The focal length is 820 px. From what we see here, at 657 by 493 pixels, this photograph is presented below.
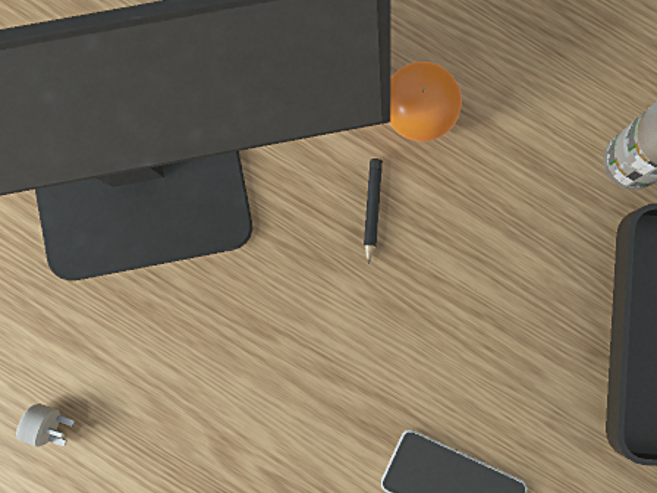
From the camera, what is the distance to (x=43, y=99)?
582mm

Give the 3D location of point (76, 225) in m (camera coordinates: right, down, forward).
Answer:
(-0.266, -0.022, 0.914)

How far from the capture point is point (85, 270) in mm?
909

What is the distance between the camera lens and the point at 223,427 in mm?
891

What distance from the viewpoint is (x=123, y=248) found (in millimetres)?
908

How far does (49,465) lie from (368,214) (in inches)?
16.93

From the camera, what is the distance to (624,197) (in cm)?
88.3

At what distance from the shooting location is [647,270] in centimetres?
87.0

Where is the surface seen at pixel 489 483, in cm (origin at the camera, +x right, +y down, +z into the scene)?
(17.0, 25.2, 85.5)

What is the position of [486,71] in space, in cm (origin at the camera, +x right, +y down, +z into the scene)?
(17.6, -19.5, 90.8)

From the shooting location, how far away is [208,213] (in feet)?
2.969

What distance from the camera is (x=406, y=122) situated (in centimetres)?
84.5

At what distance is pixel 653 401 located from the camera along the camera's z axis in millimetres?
855
